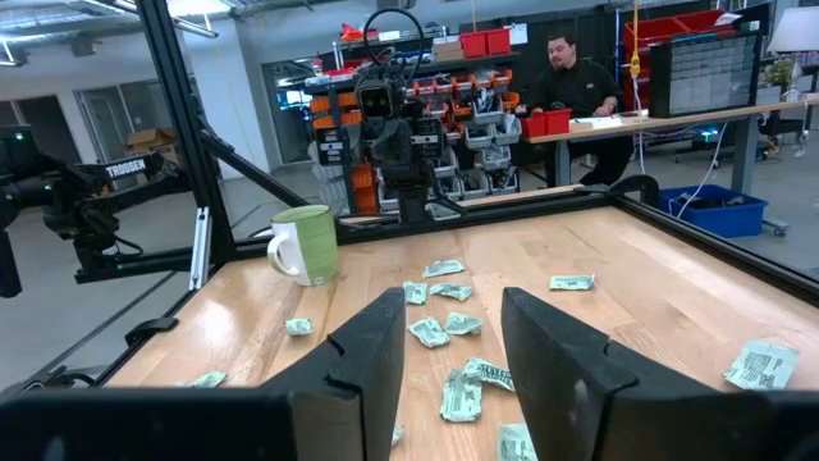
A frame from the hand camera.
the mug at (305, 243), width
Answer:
9.8 cm
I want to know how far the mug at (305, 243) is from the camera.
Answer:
56.9 cm from the camera.
